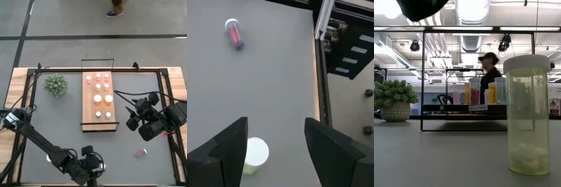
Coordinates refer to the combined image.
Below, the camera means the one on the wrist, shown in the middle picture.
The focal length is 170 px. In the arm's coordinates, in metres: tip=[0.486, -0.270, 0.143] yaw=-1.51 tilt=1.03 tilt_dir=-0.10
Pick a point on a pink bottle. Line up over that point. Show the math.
Pink bottle: at (234, 35)
Going straight down, the gripper lands at: (259, 149)
Gap right in the picture ~ -0.038 m
Gap up in the picture ~ 0.199 m
Picture right, in the arm's axes = (cos(yaw), sin(yaw)) = (cos(-1.51), sin(-1.51)) = (0.061, -0.998)
Picture up, in the arm's axes = (-sin(yaw), cos(yaw)) = (0.998, 0.061)
Move = gap right * picture right + gap up * picture up = -0.038 * (0.061, -0.998) + 0.199 * (0.998, 0.061) = (0.196, 0.050) m
Goal = tip + move = (0.486, -0.270) + (0.196, 0.050) = (0.682, -0.220) m
Distance to move = sqrt(0.196**2 + 0.050**2) = 0.202 m
Already lined up (within 0.02 m)? 0.202 >= 0.02, so no
